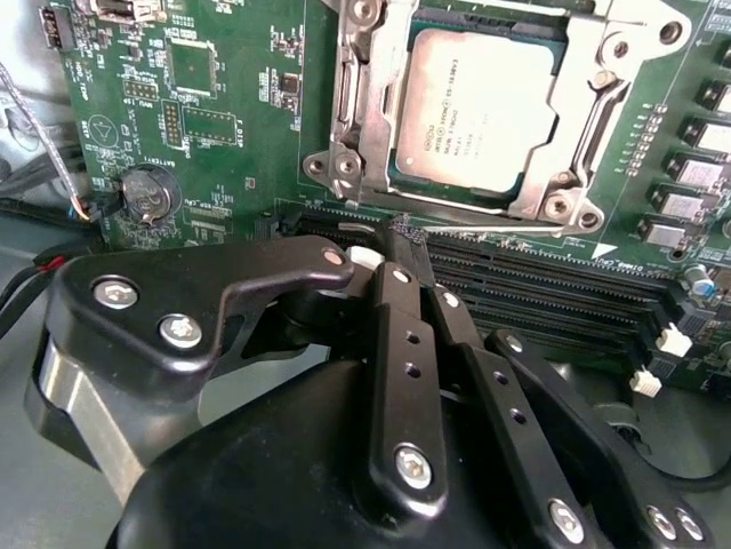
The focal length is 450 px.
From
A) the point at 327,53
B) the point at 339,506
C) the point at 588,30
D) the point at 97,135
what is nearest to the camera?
the point at 339,506

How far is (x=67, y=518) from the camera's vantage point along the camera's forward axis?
11.7 cm

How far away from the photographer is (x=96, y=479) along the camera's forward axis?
4.96 inches

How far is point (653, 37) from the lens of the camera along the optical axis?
11.8 centimetres

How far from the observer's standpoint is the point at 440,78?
12.9 cm

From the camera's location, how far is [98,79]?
0.523 ft

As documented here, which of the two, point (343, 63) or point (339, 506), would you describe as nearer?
point (339, 506)

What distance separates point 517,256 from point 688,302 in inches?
2.16

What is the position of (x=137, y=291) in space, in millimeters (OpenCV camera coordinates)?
(-38, 3, 75)

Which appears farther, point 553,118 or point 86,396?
point 553,118

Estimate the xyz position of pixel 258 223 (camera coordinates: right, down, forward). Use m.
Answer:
(-0.041, -0.019, 0.177)

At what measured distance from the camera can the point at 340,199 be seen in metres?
0.16

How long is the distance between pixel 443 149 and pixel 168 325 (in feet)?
0.33

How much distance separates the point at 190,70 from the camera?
0.15 meters

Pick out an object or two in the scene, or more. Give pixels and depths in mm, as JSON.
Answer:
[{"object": "round coin battery", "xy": [147, 191], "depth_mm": 174}, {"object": "cpu", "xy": [473, 108], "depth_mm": 131}, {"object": "cover", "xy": [571, 150], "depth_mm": 134}]

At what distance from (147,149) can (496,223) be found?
0.433ft

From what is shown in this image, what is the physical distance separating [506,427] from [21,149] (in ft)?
0.77

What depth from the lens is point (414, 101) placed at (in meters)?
0.13
